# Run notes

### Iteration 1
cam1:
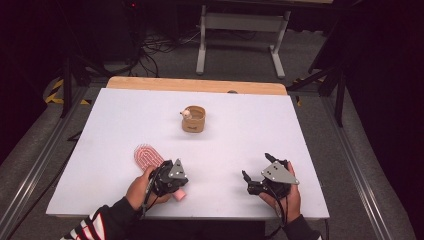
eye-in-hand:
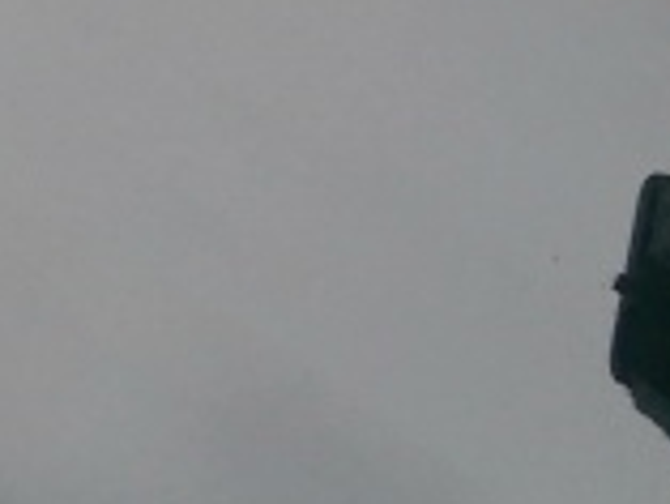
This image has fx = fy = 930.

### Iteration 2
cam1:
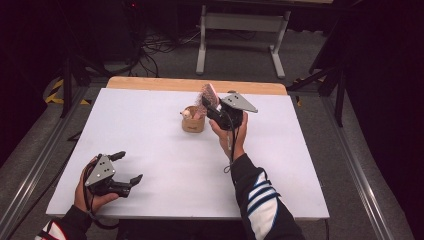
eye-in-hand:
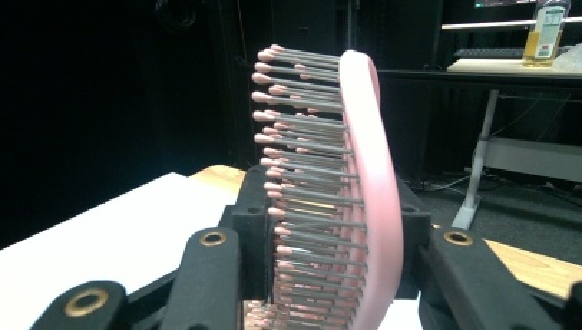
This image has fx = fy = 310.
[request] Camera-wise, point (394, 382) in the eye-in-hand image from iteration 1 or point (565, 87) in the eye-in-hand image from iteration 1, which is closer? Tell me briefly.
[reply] point (394, 382) in the eye-in-hand image from iteration 1
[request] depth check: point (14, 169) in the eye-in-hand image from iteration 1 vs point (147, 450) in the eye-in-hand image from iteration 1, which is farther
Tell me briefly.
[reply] Looks like point (14, 169) in the eye-in-hand image from iteration 1.
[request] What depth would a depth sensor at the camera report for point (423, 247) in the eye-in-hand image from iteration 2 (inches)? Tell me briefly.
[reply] Somewhere near 3.0 in.
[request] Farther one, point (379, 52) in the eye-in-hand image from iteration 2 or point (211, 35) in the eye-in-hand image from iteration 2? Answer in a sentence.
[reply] The farther one is point (379, 52) in the eye-in-hand image from iteration 2.
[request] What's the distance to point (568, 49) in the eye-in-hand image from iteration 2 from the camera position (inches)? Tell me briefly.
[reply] Close to 36.1 in.
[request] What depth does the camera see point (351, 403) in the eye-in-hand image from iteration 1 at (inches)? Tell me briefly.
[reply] Estimated at 7.0 in.
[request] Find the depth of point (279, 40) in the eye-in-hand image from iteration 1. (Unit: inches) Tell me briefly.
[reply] About 10.0 in from the camera.
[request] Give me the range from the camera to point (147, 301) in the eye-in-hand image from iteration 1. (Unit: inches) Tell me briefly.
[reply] 6.8 in or so.
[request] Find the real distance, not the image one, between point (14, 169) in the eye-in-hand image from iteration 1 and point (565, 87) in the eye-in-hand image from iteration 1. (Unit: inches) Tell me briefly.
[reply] Somewhere around 7.1 in.
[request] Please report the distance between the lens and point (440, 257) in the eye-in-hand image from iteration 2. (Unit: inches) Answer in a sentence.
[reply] I'd estimate 2.6 in.
